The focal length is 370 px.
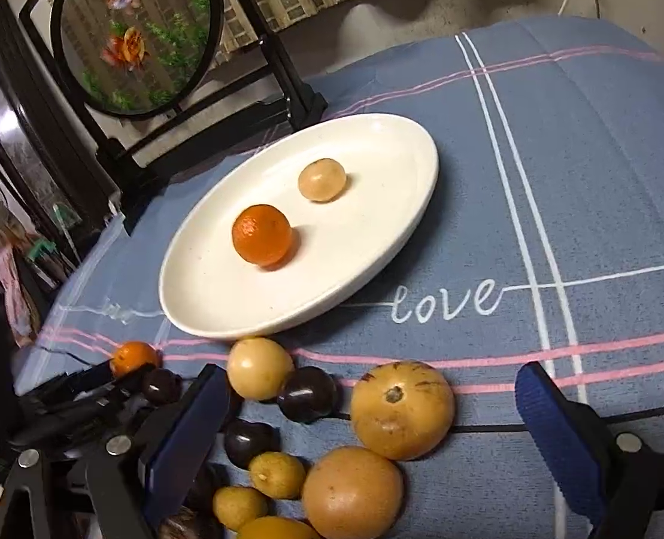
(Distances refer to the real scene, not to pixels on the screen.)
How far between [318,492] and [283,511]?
1.71 inches

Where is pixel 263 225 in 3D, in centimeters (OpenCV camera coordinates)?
(-5.0, -3.2, 26.2)

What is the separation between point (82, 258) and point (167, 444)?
194.7cm

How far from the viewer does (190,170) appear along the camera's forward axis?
1.926 feet

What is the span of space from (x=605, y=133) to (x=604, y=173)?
50 millimetres

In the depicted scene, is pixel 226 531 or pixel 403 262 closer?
pixel 226 531

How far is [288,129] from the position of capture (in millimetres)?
496

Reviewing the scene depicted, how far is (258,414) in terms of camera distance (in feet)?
0.673

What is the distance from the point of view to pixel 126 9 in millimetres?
345

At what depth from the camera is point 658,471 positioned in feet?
0.147

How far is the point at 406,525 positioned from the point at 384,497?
2.2 cm

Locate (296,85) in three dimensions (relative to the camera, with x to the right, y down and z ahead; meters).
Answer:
(-0.050, -0.232, 0.423)

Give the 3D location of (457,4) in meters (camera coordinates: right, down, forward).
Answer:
(0.317, -0.722, 0.764)

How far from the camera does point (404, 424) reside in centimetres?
13.7

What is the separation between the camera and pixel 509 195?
0.213m

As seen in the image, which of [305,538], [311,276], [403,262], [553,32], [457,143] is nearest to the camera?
[305,538]

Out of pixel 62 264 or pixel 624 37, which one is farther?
pixel 62 264

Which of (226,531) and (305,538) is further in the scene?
(226,531)

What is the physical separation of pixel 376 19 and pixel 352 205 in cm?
86.6

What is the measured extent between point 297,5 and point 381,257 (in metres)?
0.878

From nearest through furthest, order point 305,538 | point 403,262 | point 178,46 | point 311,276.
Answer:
point 305,538 < point 403,262 < point 311,276 < point 178,46

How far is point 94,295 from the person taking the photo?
44.3 cm

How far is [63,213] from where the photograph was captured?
4.660ft
